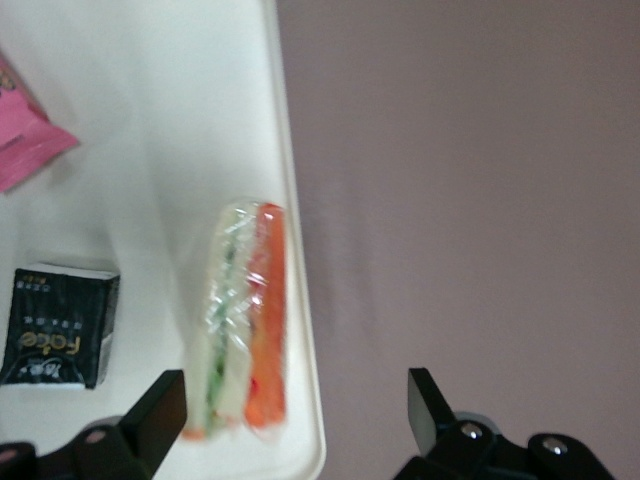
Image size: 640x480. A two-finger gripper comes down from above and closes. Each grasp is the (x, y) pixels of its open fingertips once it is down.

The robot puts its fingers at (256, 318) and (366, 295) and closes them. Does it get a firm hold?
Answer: No

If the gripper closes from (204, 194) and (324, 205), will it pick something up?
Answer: No

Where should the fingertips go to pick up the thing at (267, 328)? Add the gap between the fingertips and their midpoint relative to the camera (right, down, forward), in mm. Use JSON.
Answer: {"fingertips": [[185, 321], [303, 323]], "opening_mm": 80, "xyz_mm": [-55, 57, 267]}

